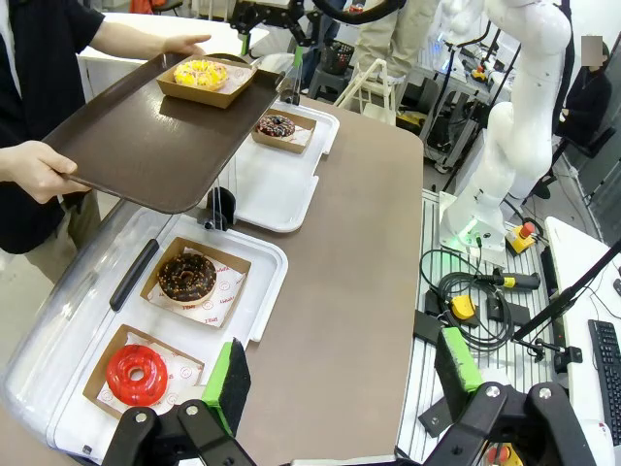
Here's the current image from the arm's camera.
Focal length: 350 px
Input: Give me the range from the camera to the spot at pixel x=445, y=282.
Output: Somewhere near 34 inches.
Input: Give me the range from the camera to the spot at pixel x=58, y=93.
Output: Somewhere near 20 inches.
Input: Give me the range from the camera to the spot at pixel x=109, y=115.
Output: Somewhere near 19 inches.
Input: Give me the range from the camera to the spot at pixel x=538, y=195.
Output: Somewhere near 100 inches.
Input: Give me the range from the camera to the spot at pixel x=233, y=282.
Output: Somewhere near 23 inches.
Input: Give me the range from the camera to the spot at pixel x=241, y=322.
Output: Somewhere near 21 inches.
